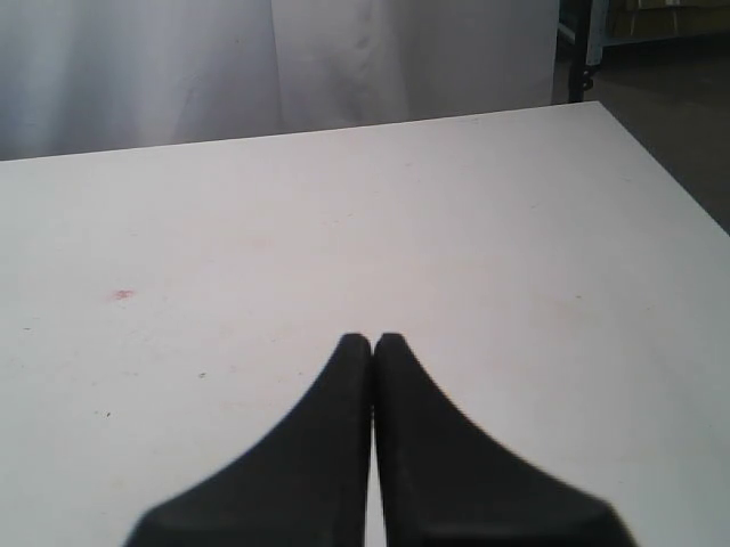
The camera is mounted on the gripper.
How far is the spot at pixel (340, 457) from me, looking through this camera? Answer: 2.8 in
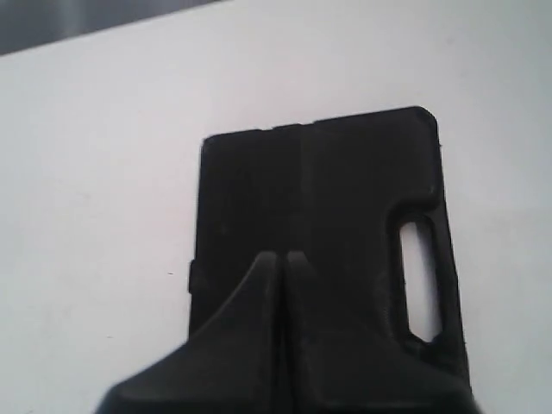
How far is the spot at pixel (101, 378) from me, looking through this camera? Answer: 16.5 in
